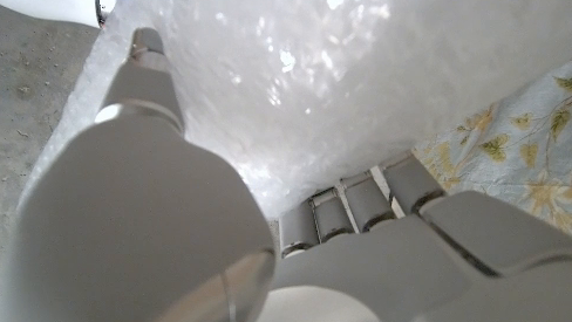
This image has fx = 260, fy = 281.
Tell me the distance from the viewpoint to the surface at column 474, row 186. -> 469 millimetres
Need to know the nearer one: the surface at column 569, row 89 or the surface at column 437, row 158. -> The surface at column 569, row 89
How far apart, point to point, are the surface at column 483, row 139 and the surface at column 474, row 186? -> 85 millimetres
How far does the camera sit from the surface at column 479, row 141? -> 478 millimetres
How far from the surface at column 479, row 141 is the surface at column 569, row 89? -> 143 millimetres
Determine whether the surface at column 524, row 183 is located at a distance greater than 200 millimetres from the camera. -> Yes
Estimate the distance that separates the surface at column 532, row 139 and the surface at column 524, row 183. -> 67 millimetres
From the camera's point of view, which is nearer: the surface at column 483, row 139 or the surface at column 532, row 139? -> The surface at column 532, row 139
